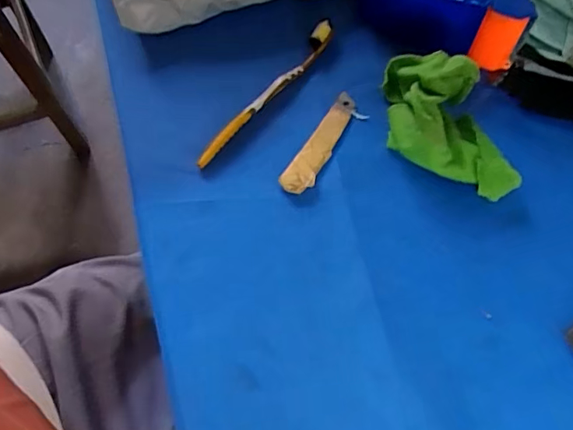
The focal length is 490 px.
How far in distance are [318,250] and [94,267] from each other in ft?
0.807

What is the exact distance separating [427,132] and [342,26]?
0.153m

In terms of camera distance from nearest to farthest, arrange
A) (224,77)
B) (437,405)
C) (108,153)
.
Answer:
(437,405) < (224,77) < (108,153)

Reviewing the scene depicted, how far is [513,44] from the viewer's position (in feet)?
1.372

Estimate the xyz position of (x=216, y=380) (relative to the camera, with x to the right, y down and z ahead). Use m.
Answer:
(-0.047, 0.111, 0.328)

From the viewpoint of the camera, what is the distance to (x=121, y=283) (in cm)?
46.4

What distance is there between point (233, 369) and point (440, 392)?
0.455ft

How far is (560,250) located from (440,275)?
9.3 cm

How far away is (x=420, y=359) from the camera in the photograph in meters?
0.332

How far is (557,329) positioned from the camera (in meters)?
0.338

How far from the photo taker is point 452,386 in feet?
1.067

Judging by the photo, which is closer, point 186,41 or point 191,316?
point 191,316

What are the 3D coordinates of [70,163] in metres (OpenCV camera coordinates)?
(-0.493, -0.118, 1.114)

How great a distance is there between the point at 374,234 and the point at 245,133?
136 millimetres

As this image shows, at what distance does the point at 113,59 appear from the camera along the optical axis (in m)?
0.456

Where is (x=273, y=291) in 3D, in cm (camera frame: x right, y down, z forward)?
(-0.9, 5.6, 35.7)

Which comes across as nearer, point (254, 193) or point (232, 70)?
point (254, 193)

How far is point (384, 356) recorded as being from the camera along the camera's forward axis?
0.333 meters

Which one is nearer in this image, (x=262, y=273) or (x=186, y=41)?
(x=262, y=273)

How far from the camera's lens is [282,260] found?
36.8cm

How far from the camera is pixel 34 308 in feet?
1.442

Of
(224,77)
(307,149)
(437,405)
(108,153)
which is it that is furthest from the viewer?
(108,153)

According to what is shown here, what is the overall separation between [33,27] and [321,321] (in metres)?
1.179
